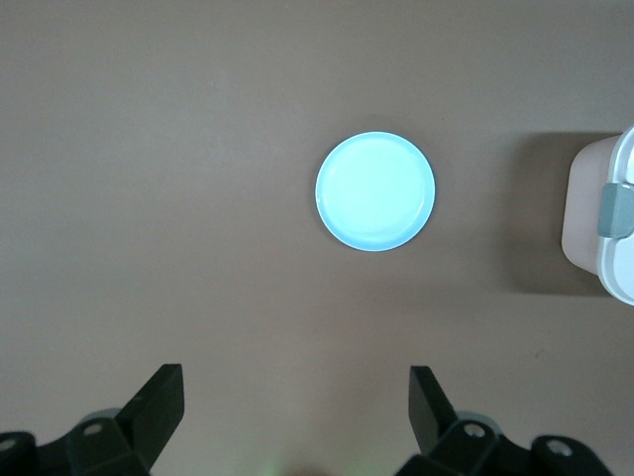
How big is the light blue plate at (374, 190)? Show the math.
Actual span ~ 18.5 cm
Edges: (375, 132), (375, 250)
Apparent span = 250 - 132 = 118 px
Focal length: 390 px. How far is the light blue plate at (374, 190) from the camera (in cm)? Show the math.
Depth = focal length * actual span / apparent span = 390 * 18.5 / 118 = 61.1 cm
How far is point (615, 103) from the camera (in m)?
0.580
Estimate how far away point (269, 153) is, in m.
0.620
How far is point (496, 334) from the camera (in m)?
0.644
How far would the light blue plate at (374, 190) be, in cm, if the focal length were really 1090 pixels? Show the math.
Depth = focal length * actual span / apparent span = 1090 * 18.5 / 118 = 170.9 cm
